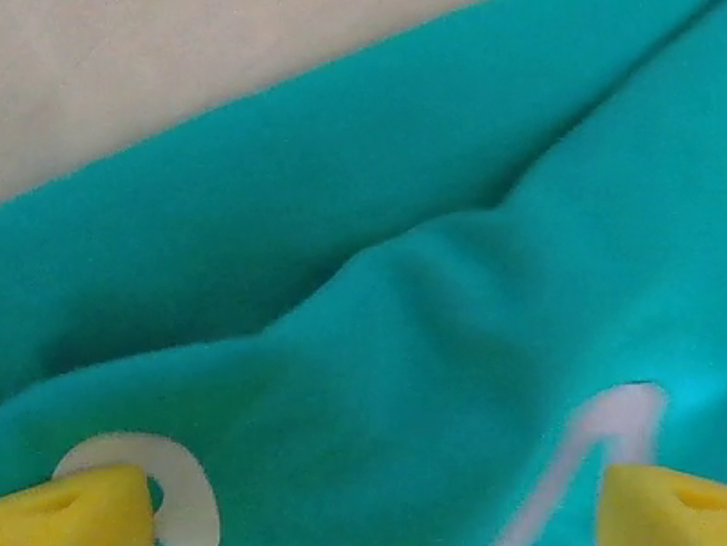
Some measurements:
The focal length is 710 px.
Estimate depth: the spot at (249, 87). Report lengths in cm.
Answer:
11.8
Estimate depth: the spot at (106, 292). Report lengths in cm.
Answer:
10.6
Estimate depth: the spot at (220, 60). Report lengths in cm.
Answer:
11.5
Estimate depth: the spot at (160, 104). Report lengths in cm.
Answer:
11.1
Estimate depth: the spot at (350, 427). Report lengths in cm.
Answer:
10.9
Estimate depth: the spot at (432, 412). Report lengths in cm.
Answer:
11.5
